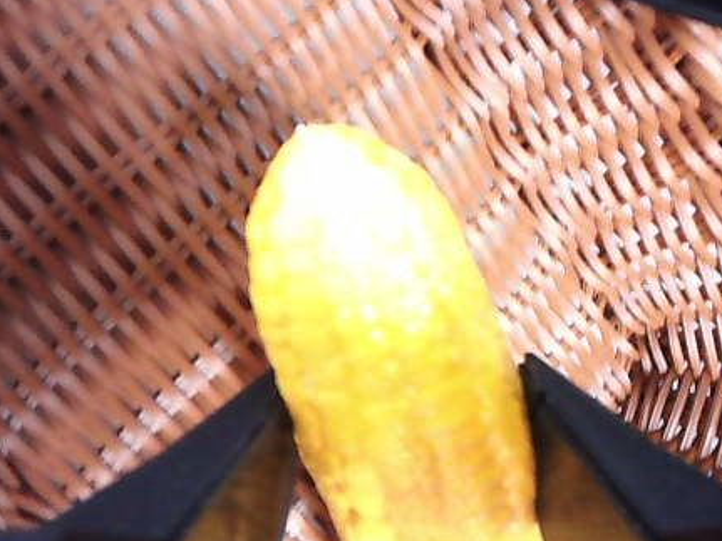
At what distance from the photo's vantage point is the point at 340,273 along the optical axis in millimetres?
114

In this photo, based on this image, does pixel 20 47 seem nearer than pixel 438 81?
Yes

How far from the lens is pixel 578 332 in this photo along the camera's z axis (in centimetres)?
22.0

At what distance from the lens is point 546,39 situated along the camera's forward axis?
0.19 m

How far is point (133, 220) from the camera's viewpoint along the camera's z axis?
0.17 meters

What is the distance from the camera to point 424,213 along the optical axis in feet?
0.39

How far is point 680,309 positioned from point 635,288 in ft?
0.05

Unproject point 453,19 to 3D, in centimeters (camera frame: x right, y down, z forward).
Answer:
(2.3, -6.3, 18.7)

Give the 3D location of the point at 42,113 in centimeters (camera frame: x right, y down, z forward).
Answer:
(-6.5, -3.3, 16.0)

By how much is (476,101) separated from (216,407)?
11.4 centimetres

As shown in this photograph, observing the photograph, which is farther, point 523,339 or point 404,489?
point 523,339

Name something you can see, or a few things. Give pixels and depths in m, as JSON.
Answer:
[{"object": "corn cob", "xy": [384, 394], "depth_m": 0.120}]

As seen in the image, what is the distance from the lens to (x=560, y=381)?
0.415 feet

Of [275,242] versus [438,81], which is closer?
[275,242]

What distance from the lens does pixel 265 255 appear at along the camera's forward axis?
11.8cm

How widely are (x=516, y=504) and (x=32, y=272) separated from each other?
10.9 cm

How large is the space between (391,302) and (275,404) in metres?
0.03

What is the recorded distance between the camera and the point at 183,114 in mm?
172
